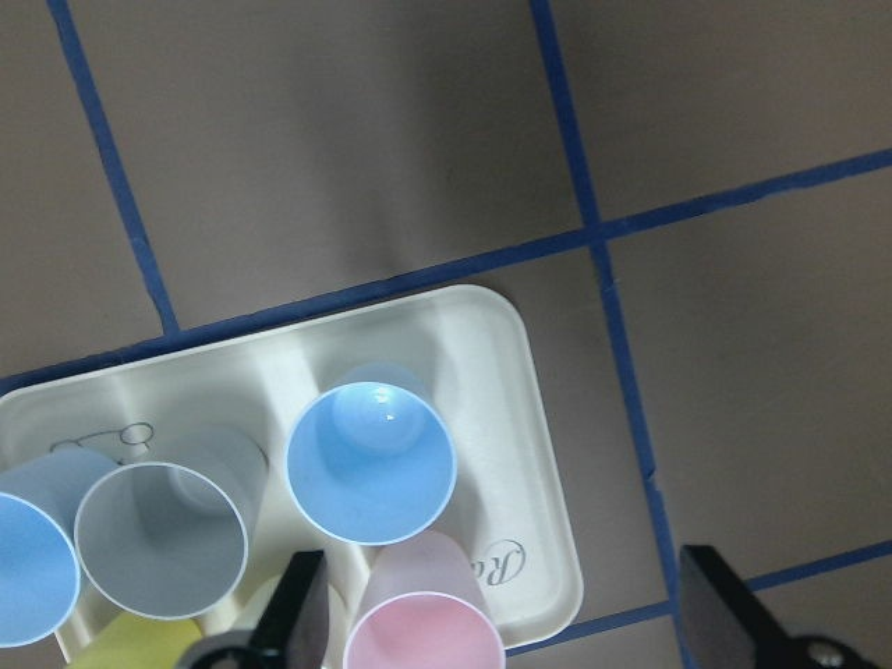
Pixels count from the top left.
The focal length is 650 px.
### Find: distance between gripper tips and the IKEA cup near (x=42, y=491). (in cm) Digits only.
24.1

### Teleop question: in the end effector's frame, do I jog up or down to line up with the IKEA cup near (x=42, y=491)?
down

